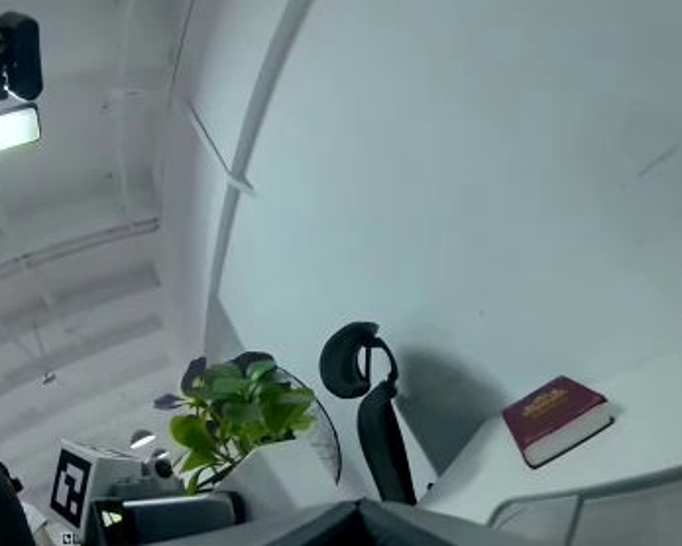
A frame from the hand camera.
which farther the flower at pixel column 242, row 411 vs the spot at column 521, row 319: the spot at column 521, row 319
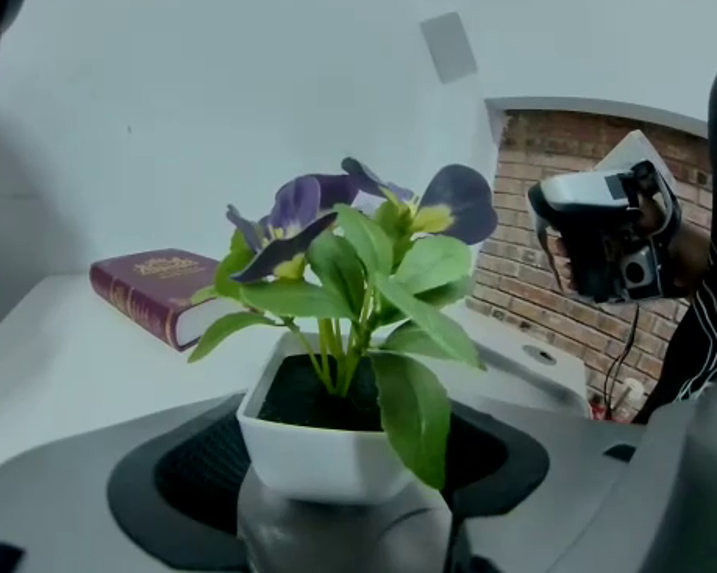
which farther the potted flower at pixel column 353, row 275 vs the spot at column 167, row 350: the spot at column 167, row 350
